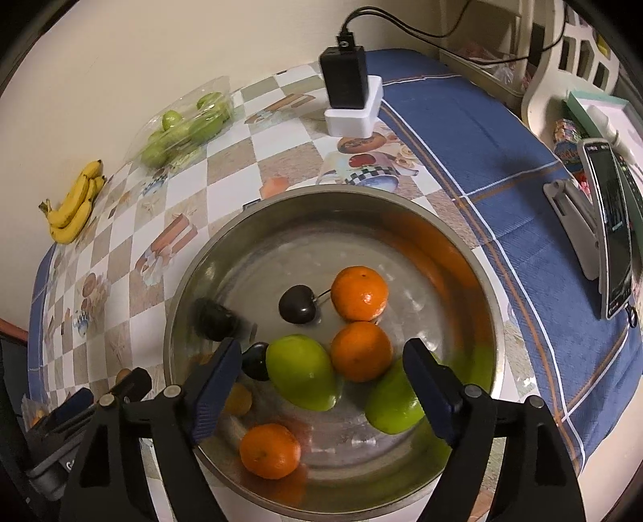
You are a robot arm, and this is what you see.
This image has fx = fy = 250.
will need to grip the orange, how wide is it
around 0.036 metres
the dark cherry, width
around 0.027 metres
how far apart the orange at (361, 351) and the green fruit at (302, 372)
around 0.036 metres
